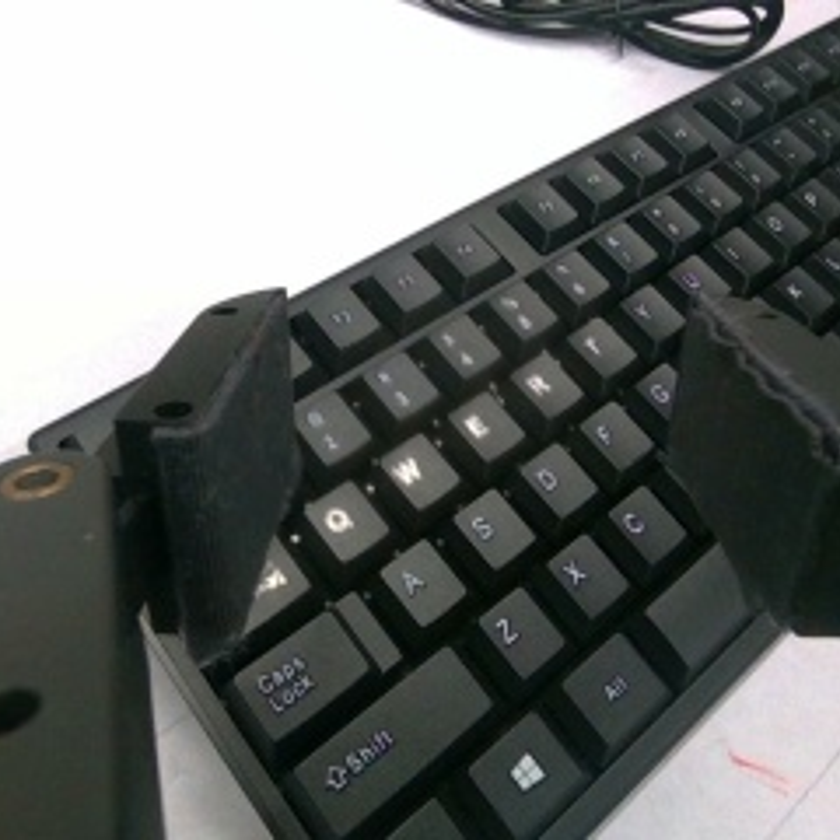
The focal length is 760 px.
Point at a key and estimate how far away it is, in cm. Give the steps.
Position in the image: (400, 740)
Opposite edges: (363, 715), (418, 783)
Size in the image = sqrt((418 - 363)**2 + (783 - 715)**2) = 87 px
Actual size ~ 1.5 cm
Distance from the camera = focal length * actual size / size in the image = 760 * 1.5 / 87 = 13.1 cm
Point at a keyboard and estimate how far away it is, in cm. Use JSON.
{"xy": [502, 631], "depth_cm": 14.7}
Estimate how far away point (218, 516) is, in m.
0.08
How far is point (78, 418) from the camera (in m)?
0.16
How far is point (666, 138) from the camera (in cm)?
22.3
